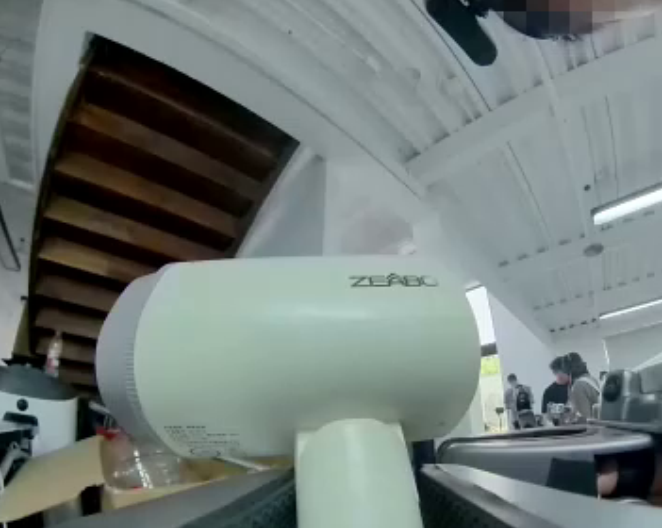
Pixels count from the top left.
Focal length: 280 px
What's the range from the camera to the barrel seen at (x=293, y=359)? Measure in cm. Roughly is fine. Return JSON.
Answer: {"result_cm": 8}
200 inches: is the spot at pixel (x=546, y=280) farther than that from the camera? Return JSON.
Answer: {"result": false}
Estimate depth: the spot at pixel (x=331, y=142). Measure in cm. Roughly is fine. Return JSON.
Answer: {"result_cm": 158}
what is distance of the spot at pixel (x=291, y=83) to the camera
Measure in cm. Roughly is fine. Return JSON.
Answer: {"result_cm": 131}
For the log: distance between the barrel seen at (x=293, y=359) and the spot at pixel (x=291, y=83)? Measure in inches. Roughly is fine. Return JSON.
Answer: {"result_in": 61}
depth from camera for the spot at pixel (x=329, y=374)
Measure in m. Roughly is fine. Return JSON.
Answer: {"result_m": 0.08}
